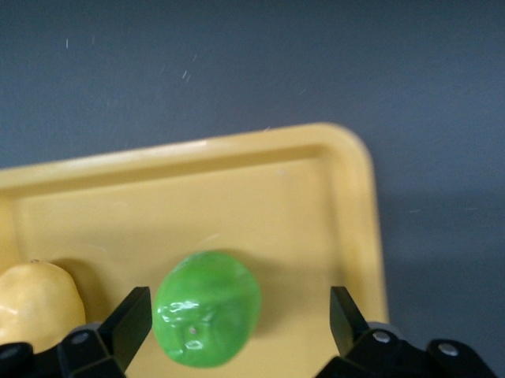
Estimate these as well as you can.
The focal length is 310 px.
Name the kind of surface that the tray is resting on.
A dark blue-grey flat surface.
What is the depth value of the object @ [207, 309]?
The object @ [207, 309] sits about 18.9 cm away.
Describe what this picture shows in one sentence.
A black gripper reaches over a yellow tray holding a shiny green round object and a pale yellow one, on a dark surface.
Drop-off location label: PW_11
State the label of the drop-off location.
The drop-off location label is PW_11.
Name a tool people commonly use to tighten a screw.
A screwdriver.
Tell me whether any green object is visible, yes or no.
Yes, there is one.
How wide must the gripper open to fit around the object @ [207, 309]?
Looks like 6.9 cm.
